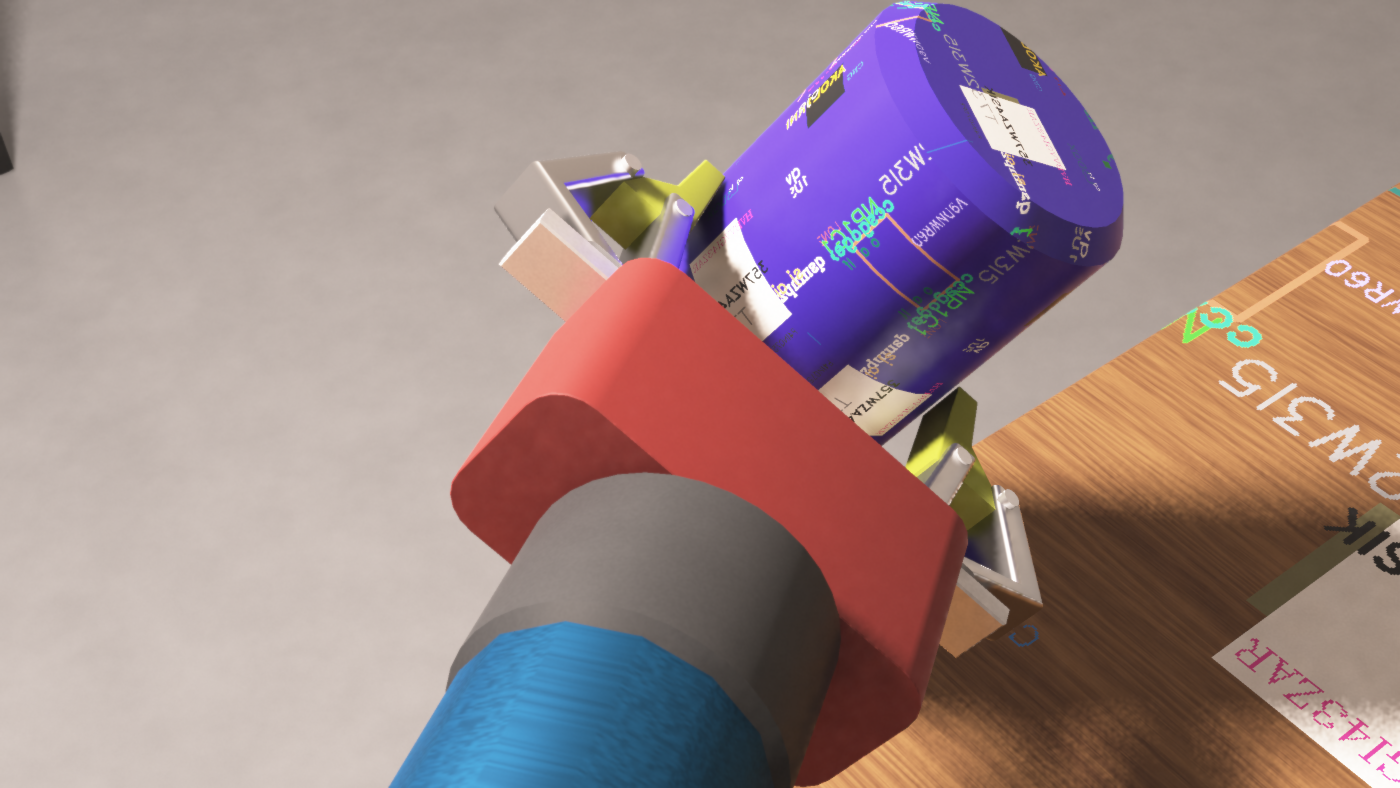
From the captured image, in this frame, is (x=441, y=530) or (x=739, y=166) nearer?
(x=739, y=166)

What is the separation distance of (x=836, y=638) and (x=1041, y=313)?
0.116m

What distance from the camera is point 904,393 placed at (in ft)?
1.379

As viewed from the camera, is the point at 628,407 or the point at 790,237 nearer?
the point at 628,407

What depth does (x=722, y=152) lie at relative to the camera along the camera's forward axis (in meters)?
1.681

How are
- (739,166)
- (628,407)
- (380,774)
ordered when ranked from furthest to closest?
1. (380,774)
2. (739,166)
3. (628,407)

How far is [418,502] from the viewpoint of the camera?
4.525 ft

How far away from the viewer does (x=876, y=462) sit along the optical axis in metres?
0.372

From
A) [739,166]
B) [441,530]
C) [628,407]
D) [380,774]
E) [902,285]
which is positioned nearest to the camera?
[628,407]

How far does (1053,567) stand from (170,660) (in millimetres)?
902

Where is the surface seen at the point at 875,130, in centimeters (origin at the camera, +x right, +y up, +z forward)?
(3.7, 5.6, 38.7)

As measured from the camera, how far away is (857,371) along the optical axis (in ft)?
1.353

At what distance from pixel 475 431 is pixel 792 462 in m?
1.095

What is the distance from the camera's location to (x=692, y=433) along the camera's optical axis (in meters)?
0.339

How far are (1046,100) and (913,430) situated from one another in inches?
39.46

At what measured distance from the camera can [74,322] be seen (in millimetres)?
1544

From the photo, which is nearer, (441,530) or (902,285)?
(902,285)

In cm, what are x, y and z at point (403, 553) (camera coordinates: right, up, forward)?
(-21.8, -11.7, 134.3)

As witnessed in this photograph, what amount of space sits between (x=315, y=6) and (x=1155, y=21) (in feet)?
2.794

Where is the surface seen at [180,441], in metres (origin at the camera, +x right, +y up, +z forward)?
(-0.408, -0.037, 1.436)

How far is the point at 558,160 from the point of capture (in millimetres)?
386

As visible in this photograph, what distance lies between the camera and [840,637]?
33.4 centimetres

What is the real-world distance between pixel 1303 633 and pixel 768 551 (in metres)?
0.243
